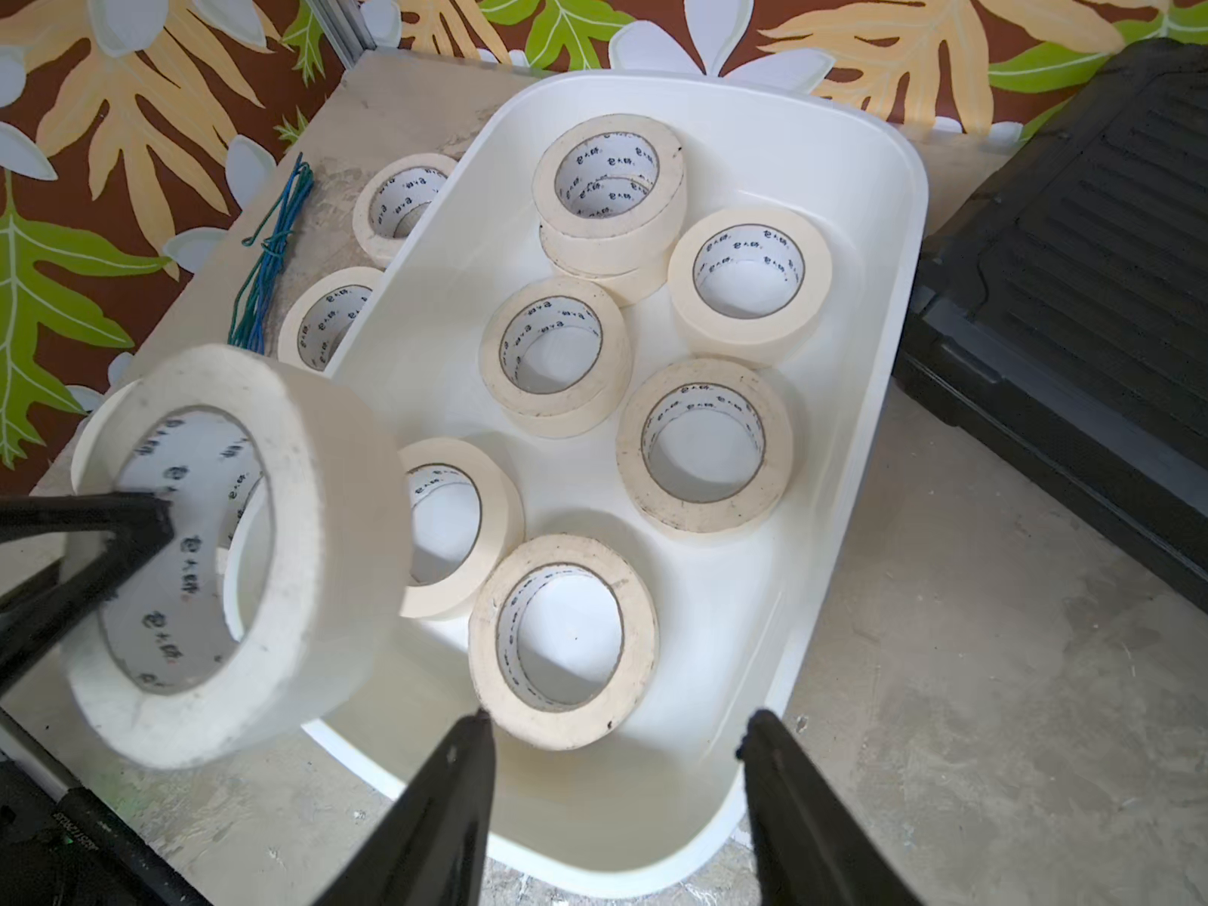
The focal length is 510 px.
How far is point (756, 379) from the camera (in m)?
0.343
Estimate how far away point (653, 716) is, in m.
0.317
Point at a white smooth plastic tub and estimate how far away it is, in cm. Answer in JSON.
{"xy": [611, 816], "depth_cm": 26.6}
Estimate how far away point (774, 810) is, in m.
0.077
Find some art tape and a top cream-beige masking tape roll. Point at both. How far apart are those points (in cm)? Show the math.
Art tape: at (390, 205), depth: about 49.3 cm
Top cream-beige masking tape roll: at (611, 186), depth: about 43.5 cm
Gap across the image: about 21.5 cm
Depth gap = 49.3 - 43.5 = 5.8 cm
Total distance = sqrt(gap across the image^2 + depth gap^2) = sqrt(21.5^2 + 5.8^2) = 22.3 cm
